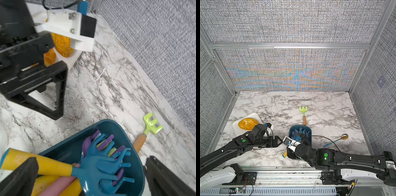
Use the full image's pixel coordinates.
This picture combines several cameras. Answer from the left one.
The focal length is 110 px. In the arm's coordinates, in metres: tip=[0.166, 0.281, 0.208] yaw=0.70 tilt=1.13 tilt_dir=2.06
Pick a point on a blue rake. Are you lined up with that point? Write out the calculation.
Blue rake: pixel (91, 171)
Going straight down, the gripper lands at: (60, 175)
Error right in the image ≈ 0.061 m
Error up in the image ≈ 0.009 m
Image right, in the arm's axes = (cos(yaw), sin(yaw)) = (cos(0.70), sin(0.70)) = (0.765, 0.644)
Image up, in the arm's axes = (-sin(yaw), cos(yaw)) = (-0.644, 0.765)
Move = error right × image right + error up × image up = 0.061 × (0.765, 0.644) + 0.009 × (-0.644, 0.765) = (0.041, 0.046) m
Target = tip + move = (0.166, 0.281) + (0.041, 0.046) = (0.207, 0.327) m
Length of the move = √(0.041² + 0.046²) = 0.062 m
Lined up (within 0.02 m)? 0.062 ≥ 0.02, so no
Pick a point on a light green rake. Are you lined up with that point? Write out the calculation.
Light green rake: pixel (151, 125)
Going straight down, the gripper lands at: (60, 175)
Error right in the image ≈ 0.332 m
Error up in the image ≈ 0.171 m
Image right, in the arm's axes = (cos(yaw), sin(yaw)) = (cos(0.70), sin(0.70)) = (0.765, 0.644)
Image up, in the arm's axes = (-sin(yaw), cos(yaw)) = (-0.644, 0.765)
Move = error right × image right + error up × image up = 0.332 × (0.765, 0.644) + 0.171 × (-0.644, 0.765) = (0.144, 0.345) m
Target = tip + move = (0.166, 0.281) + (0.144, 0.345) = (0.310, 0.626) m
Length of the move = √(0.144² + 0.345²) = 0.374 m
Lined up (within 0.02 m)? 0.374 ≥ 0.02, so no
